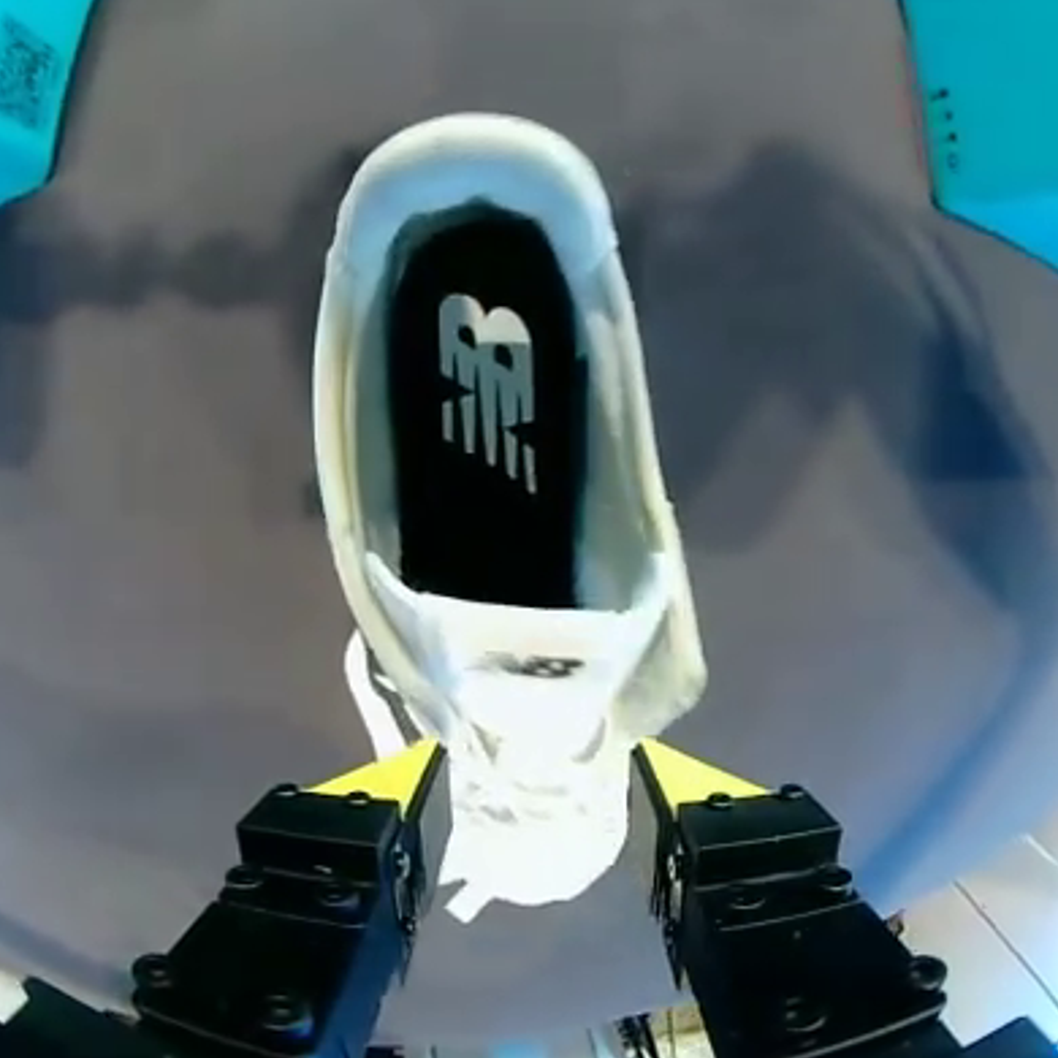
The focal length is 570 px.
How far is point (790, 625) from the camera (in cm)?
26.2
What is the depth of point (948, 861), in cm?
43.3
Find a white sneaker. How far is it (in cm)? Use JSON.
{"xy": [489, 470], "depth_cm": 17.0}
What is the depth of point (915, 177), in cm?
20.0
